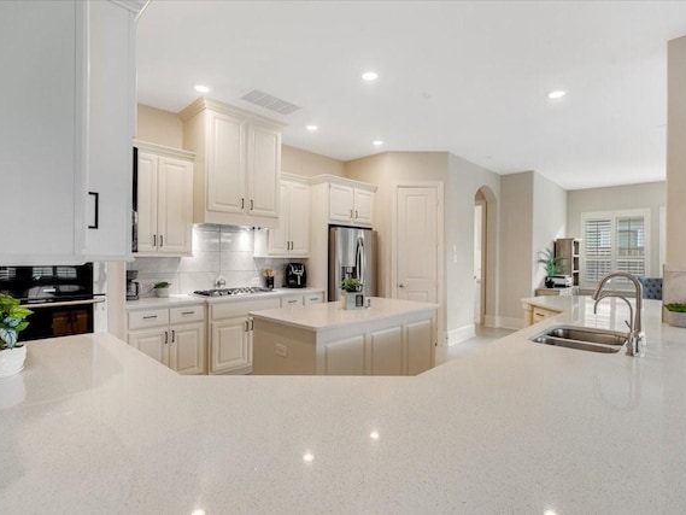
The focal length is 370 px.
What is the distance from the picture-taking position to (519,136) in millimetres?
4720

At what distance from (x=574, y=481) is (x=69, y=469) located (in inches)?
37.6

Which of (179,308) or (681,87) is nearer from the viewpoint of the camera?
(681,87)

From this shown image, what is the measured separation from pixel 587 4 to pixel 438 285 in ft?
11.9

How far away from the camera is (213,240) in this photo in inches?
163

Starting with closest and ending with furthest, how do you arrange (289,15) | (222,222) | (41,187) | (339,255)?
1. (41,187)
2. (289,15)
3. (222,222)
4. (339,255)

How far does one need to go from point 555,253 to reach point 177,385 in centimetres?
811

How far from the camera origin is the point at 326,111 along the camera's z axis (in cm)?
385

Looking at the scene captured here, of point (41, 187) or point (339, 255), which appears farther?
point (339, 255)

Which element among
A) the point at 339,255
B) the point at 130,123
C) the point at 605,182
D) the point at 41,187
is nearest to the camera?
the point at 41,187

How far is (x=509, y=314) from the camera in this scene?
6.71 metres

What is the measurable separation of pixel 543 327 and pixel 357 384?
1492 mm

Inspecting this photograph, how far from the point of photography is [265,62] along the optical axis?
288 centimetres

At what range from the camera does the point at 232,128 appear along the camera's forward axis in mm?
3738

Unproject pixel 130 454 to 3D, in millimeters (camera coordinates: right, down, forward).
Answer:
(-440, 407, 741)

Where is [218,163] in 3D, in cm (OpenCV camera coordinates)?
(-126, -95, 365)

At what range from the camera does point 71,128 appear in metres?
0.68

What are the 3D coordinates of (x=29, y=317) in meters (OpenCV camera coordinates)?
(-2.14, 0.41, 2.42)

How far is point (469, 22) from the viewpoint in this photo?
2401mm

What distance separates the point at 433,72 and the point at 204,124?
7.16 feet

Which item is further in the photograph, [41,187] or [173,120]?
[173,120]

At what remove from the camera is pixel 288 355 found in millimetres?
2506

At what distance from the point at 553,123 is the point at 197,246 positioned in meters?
4.28
